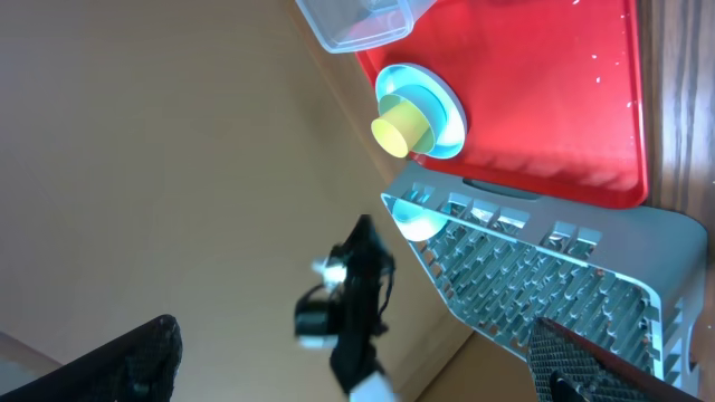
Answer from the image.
Operator: How much is the distance from the surface at (156, 141) to the surface at (180, 210), in cm? Just the number.
Robot: 13.4
Operator: Along the viewing direction, how far away is the surface at (35, 328), in cm? Just the number.
Robot: 60.4
Operator: Verify: the surface at (180, 210) has smaller depth from the camera than the surface at (80, 383). True or false?
Robot: False
